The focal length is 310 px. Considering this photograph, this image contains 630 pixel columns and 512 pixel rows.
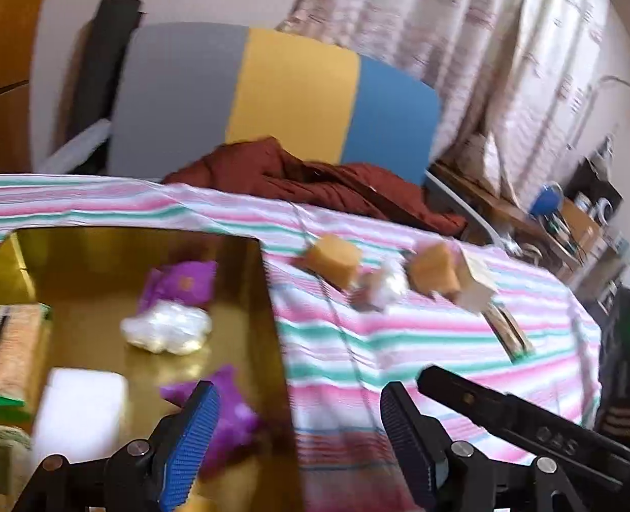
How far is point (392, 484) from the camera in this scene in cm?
17.2

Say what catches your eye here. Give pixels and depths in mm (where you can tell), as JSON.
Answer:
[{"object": "gold tray", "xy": [266, 314], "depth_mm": 227}, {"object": "white block", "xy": [79, 407], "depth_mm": 135}, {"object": "cracker pack", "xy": [13, 349]}, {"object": "purple packet", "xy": [178, 285], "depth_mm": 231}]

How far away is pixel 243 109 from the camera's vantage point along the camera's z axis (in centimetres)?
87.2

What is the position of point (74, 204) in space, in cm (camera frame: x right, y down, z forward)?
(-33.6, -8.8, 34.4)

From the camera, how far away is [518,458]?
8.28 inches

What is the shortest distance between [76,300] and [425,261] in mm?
397

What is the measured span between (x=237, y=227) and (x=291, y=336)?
183mm

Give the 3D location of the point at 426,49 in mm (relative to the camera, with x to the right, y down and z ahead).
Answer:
(469, -886, 1042)

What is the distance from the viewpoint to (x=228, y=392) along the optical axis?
175mm

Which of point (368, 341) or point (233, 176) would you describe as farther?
point (233, 176)

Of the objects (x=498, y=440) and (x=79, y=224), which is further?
(x=79, y=224)

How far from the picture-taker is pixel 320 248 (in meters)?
0.340

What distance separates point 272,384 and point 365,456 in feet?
0.286

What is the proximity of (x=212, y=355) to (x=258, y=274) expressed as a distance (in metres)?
0.082

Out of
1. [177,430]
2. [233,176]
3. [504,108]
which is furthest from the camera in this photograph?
[504,108]

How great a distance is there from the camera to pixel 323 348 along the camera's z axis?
26.4cm

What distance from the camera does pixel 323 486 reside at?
0.161 metres

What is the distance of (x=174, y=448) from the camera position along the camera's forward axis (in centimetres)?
6.8
